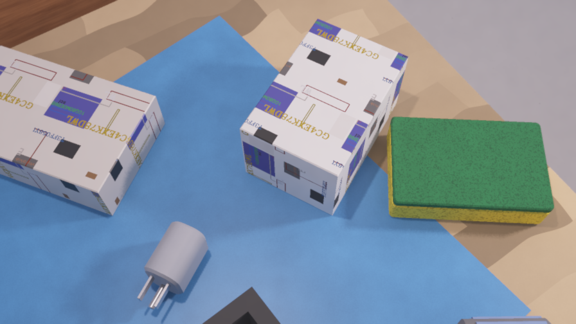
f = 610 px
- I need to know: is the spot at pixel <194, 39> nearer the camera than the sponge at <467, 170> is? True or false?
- false
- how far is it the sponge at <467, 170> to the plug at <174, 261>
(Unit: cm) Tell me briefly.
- Around 21.6 centimeters.
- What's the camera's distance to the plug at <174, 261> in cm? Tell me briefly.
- Estimated at 39.8 centimeters.
